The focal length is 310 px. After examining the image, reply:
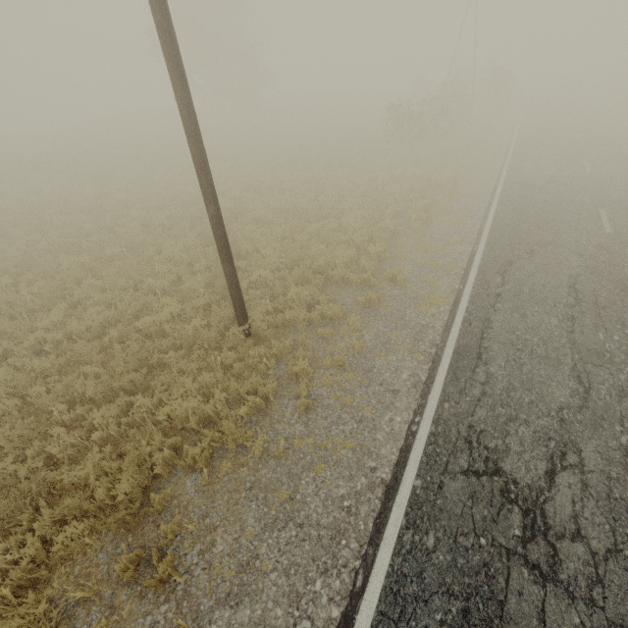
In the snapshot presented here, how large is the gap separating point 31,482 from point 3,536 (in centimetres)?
79

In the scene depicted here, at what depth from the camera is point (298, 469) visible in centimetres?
532

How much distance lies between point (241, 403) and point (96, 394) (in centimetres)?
334

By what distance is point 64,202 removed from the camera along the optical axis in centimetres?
1591

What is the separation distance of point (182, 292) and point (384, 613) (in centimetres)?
817

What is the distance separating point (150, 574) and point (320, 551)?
235 cm

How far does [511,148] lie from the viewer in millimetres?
20094

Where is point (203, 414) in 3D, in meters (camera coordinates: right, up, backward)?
(-2.17, -1.98, -6.18)

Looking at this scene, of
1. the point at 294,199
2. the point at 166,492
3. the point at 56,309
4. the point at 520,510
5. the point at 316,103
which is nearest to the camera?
the point at 520,510

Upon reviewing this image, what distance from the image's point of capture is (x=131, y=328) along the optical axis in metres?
8.10

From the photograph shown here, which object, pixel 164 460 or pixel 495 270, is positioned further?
pixel 495 270

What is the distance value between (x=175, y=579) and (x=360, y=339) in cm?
543

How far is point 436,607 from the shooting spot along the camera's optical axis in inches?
148

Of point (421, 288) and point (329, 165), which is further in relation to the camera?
point (329, 165)

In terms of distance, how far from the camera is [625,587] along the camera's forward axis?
378 centimetres

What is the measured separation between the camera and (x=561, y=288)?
836 cm

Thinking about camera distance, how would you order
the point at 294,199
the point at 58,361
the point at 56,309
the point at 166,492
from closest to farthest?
1. the point at 166,492
2. the point at 58,361
3. the point at 56,309
4. the point at 294,199

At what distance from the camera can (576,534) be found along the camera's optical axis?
13.8 ft

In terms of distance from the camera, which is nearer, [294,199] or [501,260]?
[501,260]

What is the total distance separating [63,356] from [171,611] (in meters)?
6.21

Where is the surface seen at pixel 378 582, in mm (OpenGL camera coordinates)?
(821, -3429, -4012)

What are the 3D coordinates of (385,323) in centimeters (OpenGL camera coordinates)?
(182, -24, -805)

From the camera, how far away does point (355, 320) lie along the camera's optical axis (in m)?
7.70
